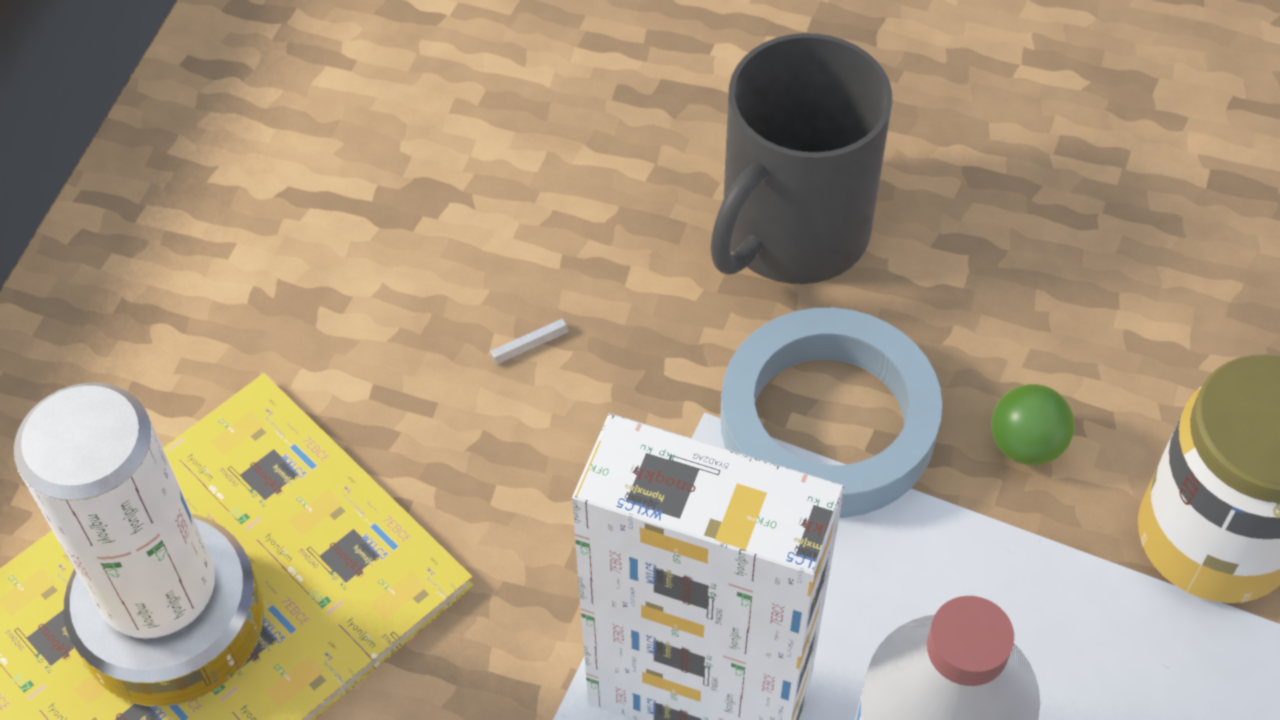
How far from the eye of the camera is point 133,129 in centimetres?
104.0

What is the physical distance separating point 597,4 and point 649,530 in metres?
0.49

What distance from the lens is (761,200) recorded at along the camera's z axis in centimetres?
93.1

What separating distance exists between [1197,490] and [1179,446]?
0.02 m

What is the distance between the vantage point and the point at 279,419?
36.35 inches

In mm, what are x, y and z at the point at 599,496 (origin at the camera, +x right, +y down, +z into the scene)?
(-15, 50, 686)

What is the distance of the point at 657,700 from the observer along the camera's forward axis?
816 millimetres

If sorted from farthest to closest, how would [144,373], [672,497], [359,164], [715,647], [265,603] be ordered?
[359,164] → [144,373] → [265,603] → [715,647] → [672,497]

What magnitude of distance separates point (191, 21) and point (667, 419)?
1.272 feet

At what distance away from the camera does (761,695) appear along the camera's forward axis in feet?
2.53

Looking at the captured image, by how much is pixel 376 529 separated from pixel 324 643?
0.204 ft

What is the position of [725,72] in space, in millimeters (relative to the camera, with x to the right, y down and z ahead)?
(49, -164, 1060)

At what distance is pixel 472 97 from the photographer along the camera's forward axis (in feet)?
3.45

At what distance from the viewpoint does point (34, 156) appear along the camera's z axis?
1078mm

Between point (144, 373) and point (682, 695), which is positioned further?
point (144, 373)

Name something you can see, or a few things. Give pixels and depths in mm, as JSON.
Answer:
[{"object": "box", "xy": [699, 577], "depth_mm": 703}]

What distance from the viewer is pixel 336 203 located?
101.0cm

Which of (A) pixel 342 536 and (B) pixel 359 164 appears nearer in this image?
(A) pixel 342 536
